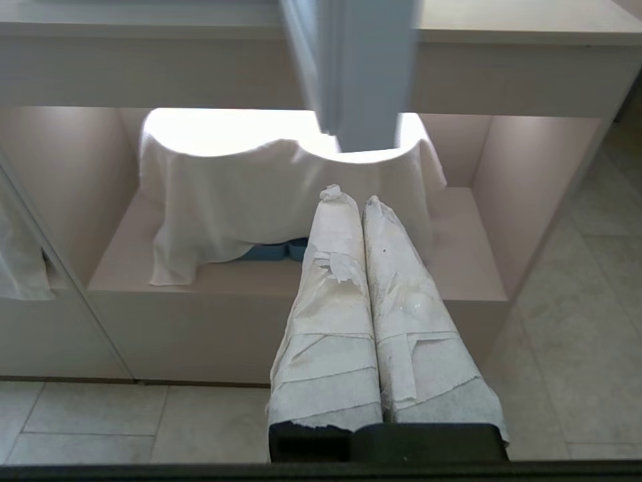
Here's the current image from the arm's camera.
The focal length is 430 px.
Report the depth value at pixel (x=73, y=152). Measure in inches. 30.7 in
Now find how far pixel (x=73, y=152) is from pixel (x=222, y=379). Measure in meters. 0.619 m
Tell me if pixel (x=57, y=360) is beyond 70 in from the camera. nope
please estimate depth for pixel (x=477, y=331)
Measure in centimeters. 89.9 cm
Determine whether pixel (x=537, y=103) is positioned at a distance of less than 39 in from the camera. yep
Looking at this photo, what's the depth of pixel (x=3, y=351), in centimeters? 101.1 cm
